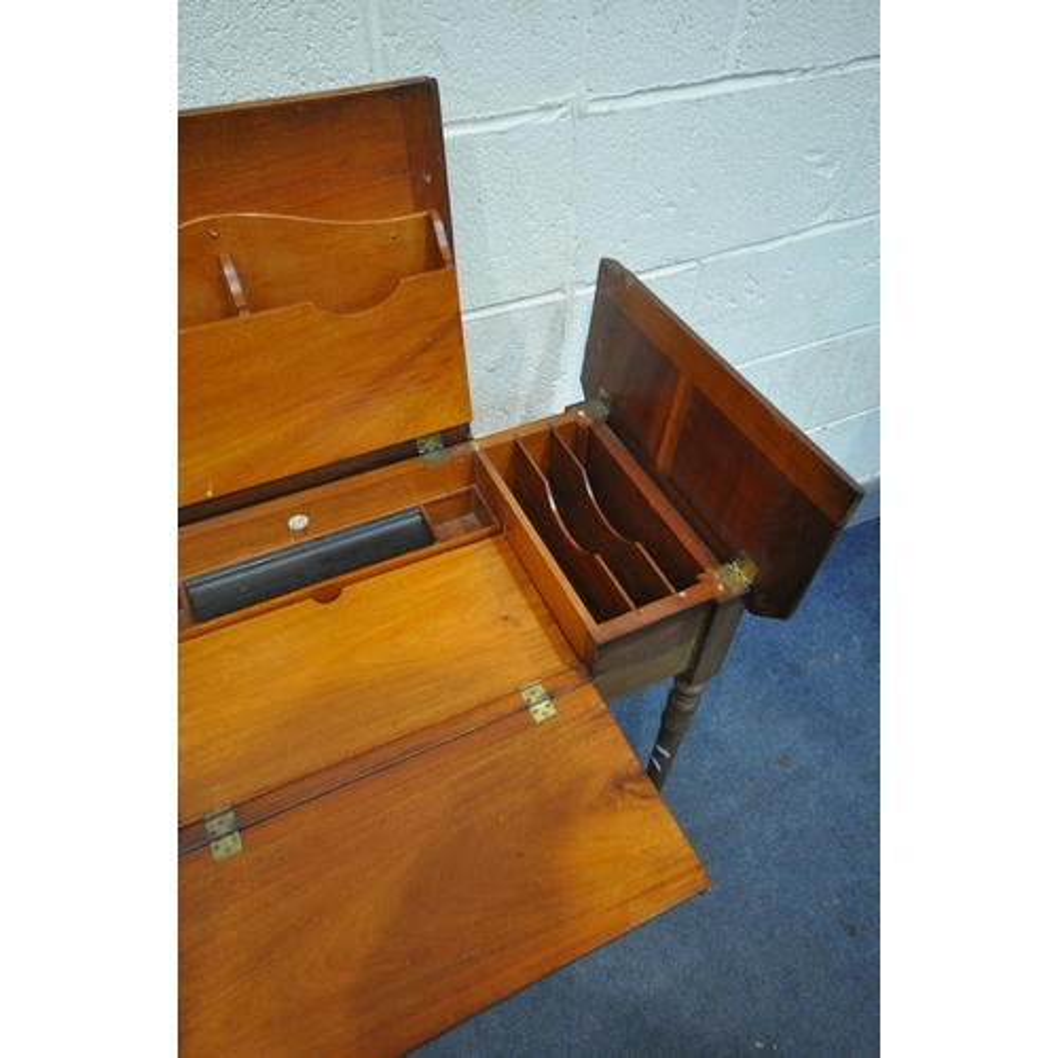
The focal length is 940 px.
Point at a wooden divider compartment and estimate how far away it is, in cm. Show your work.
Position in the image: (602, 546)
Edges: (523, 428), (678, 669)
Size in pixels = sqrt((678 - 523)**2 + (669 - 428)**2) = 287 px
True size ~ 27.6 cm
Depth = focal length * true size / size in pixels = 940 * 27.6 / 287 = 90.4 cm
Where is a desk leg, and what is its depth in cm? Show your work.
Position in the image: (692, 686)
Edges: (650, 777), (741, 595)
Size in pixels = sqrt((741 - 650)**2 + (777 - 595)**2) = 203 px
True size ~ 20.3 cm
Depth = focal length * true size / size in pixels = 940 * 20.3 / 203 = 94.0 cm
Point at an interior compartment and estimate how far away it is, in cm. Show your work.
Position in the image: (335, 555)
Edges: (178, 606), (487, 508)
Size in pixels = sqrt((487 - 178)**2 + (606 - 508)**2) = 324 px
True size ~ 31.7 cm
Depth = focal length * true size / size in pixels = 940 * 31.7 / 324 = 92.0 cm
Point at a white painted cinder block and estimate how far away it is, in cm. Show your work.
Position in the image: (511, 210)
Edges: (500, 303), (519, 125)
Size in pixels = sqrt((519 - 500)**2 + (303 - 125)**2) = 179 px
True size ~ 17.9 cm
Depth = focal length * true size / size in pixels = 940 * 17.9 / 179 = 94.0 cm
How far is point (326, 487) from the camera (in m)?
0.904
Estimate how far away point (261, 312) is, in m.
0.790
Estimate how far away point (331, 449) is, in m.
0.875
